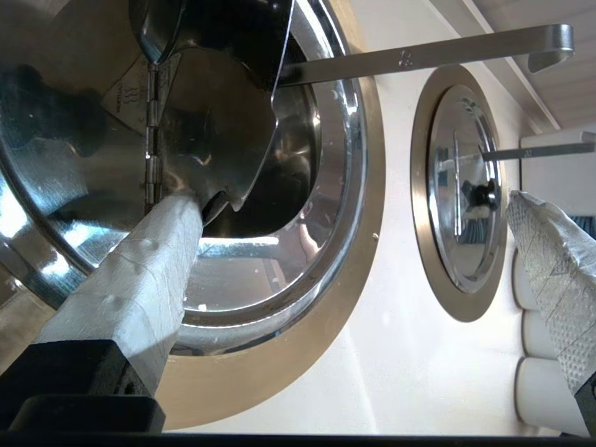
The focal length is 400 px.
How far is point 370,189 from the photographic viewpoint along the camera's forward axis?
0.995 feet

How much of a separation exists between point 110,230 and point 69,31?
0.076 m

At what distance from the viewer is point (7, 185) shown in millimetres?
140

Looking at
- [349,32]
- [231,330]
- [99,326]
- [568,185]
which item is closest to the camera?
[99,326]

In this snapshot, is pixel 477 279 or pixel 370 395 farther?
pixel 477 279

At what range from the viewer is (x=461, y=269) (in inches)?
17.58

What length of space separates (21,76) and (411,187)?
0.980ft

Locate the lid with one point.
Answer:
[215,137]

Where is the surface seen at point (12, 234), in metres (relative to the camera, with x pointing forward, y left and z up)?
(0.139, 0.095, -0.004)

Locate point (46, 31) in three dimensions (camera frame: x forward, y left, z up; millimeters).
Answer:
(151, 91, 70)

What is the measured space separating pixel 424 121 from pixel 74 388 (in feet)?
1.263

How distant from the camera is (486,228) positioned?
0.516m

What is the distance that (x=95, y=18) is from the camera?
163mm

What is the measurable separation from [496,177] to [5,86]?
557 millimetres

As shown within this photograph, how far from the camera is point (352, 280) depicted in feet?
0.933

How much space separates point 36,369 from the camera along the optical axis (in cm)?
7.2

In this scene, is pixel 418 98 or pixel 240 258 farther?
pixel 418 98

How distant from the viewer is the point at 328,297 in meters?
0.262
